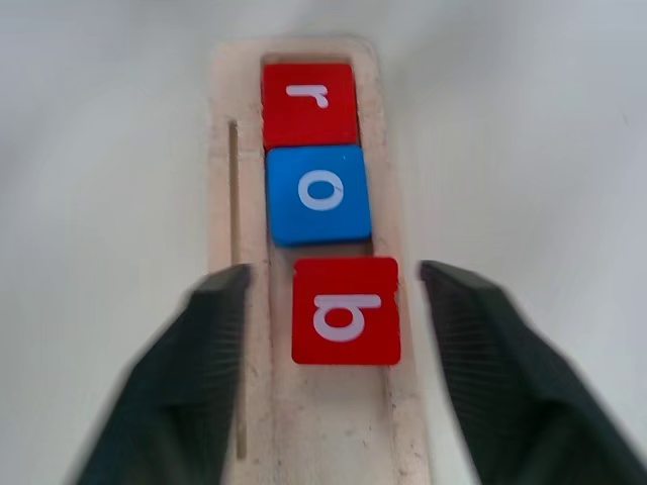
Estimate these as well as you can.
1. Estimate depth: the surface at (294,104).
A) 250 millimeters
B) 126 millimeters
B
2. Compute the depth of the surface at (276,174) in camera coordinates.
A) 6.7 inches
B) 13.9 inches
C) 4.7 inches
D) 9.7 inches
C
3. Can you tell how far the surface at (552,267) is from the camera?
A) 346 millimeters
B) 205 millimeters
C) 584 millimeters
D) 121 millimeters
D
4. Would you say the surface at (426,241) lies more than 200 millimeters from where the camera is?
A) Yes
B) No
B
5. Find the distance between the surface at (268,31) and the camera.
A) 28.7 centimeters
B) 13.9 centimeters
B
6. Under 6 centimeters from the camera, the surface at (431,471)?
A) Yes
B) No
B
